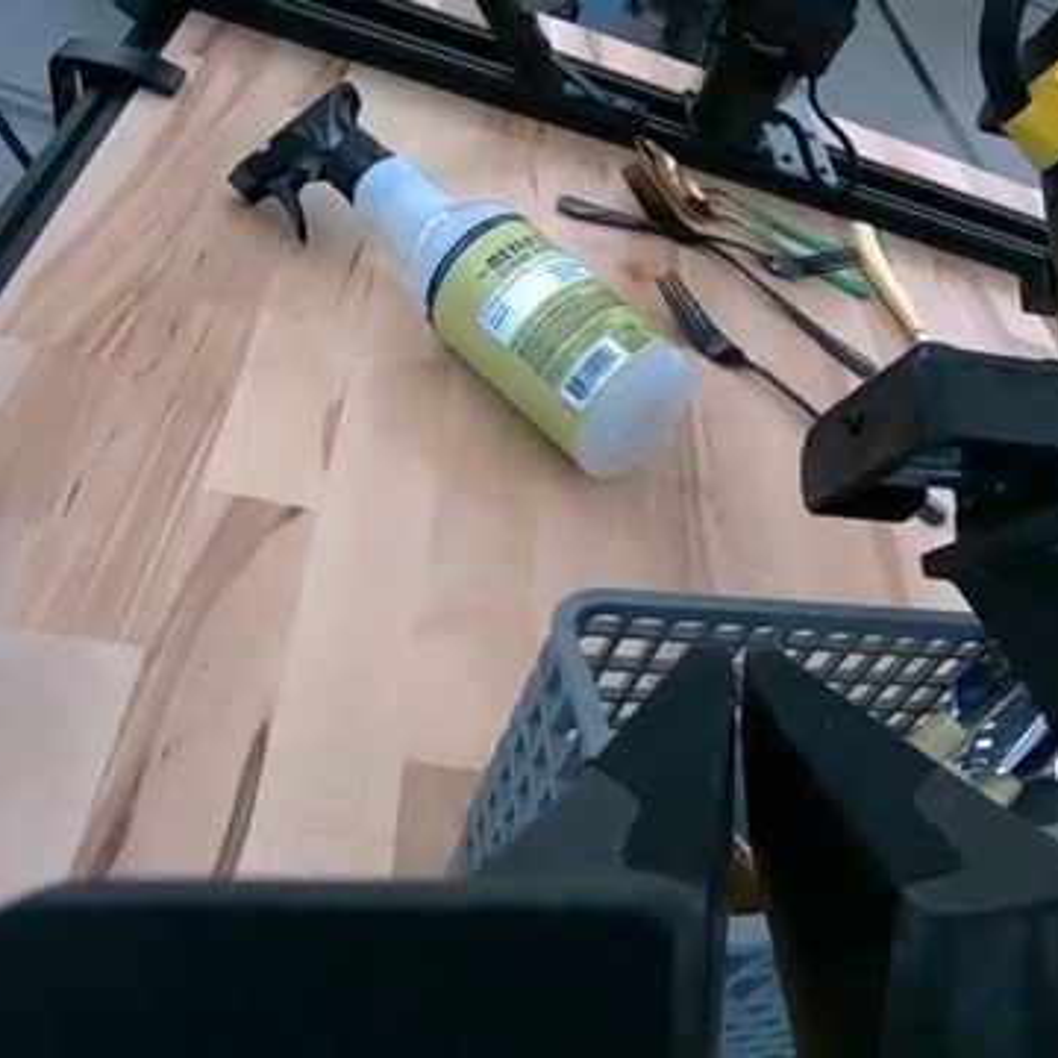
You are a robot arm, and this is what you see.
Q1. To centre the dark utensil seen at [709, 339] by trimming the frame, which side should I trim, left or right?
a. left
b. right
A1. a.

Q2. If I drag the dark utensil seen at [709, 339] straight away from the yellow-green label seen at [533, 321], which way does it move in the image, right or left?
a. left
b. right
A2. b.

